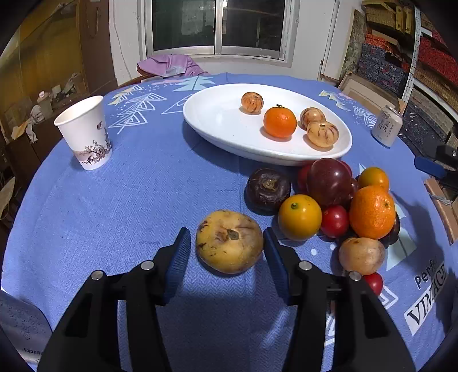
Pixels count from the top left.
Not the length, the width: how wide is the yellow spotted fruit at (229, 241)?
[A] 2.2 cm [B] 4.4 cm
B
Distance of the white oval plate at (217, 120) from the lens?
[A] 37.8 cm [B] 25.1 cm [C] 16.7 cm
B
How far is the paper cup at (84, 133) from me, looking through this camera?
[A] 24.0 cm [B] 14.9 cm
B
